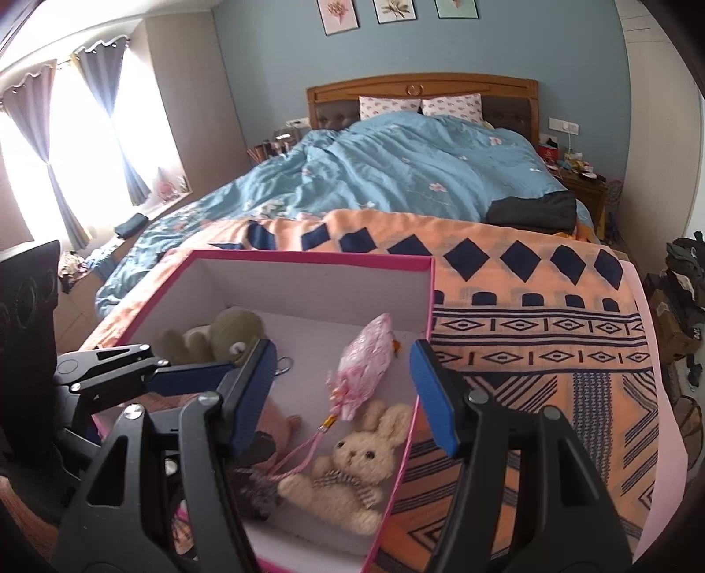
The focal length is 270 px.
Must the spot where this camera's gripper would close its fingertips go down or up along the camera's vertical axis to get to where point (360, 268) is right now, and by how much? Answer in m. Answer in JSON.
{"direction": "up", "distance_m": 0.044}

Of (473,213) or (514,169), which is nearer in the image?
(473,213)

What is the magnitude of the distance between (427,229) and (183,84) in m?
2.70

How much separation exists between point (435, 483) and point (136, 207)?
2.80 meters

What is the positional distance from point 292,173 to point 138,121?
1957mm

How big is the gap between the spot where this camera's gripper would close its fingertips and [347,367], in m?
0.10

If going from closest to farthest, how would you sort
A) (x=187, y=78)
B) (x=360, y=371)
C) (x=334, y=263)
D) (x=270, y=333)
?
(x=360, y=371)
(x=334, y=263)
(x=270, y=333)
(x=187, y=78)

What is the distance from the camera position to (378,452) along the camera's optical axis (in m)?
0.17

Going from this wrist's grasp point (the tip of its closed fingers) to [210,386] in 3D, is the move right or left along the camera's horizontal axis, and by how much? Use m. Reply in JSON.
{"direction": "left", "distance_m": 0.079}

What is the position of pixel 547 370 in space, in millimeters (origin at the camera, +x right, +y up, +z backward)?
(212, -96, -207)

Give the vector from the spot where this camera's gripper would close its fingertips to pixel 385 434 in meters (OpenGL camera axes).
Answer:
(0.033, -0.084, -0.052)

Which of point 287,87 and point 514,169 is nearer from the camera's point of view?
point 514,169

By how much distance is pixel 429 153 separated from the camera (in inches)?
41.46

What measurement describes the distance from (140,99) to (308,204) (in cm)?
233.6

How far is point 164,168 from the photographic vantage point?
82.49 inches

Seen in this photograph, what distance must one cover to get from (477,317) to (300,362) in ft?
0.67

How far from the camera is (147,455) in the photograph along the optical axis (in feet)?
0.16

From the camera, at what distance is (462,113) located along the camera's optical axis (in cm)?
132.4

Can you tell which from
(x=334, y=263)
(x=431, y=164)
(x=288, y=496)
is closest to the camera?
(x=288, y=496)

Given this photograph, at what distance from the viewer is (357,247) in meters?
0.41

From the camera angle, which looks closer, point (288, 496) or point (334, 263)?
point (288, 496)

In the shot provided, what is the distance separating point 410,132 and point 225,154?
199.9 centimetres

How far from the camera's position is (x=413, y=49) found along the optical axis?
1366 mm

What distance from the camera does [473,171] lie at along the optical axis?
2.788ft

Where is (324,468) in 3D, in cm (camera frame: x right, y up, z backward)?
(-1.2, -14.4, -16.7)

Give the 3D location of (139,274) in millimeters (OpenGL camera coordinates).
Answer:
(-718, 10, -772)

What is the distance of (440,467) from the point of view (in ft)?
0.57
